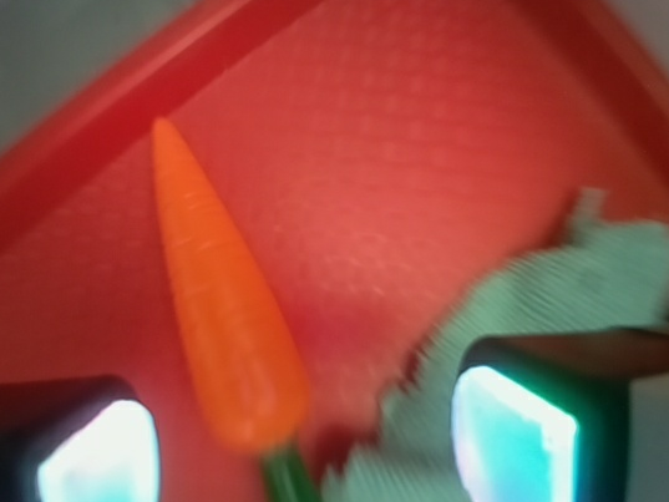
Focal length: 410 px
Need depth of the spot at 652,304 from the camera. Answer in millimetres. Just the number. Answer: 115
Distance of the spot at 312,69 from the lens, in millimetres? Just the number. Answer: 135
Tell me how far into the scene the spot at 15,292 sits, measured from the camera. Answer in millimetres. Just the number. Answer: 119
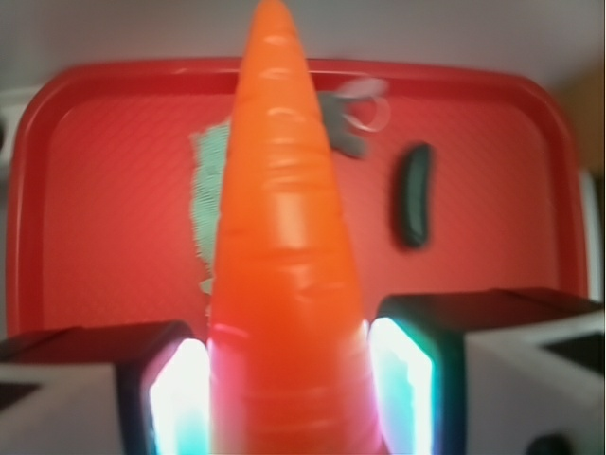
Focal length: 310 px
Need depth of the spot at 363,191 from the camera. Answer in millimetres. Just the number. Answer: 218
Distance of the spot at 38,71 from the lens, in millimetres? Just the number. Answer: 208
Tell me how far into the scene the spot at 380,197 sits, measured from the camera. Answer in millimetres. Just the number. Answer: 218
